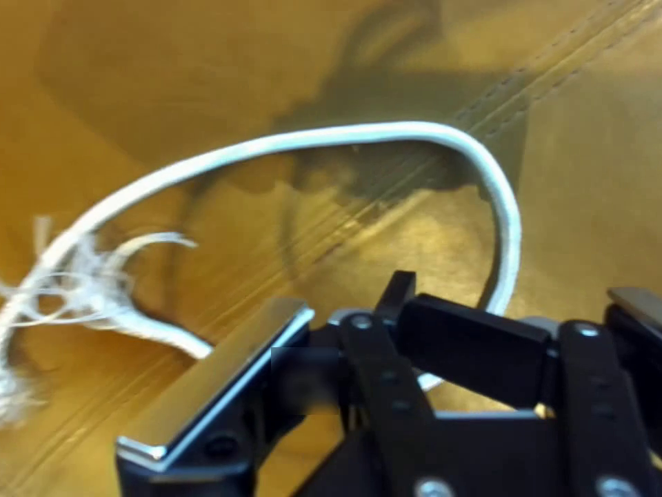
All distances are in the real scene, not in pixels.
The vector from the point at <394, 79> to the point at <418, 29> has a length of 1.9 cm.
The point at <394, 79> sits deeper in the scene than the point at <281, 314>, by 5.4 cm.
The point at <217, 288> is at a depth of 22.2 cm.
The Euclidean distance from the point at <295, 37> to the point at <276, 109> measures 2.6 cm.
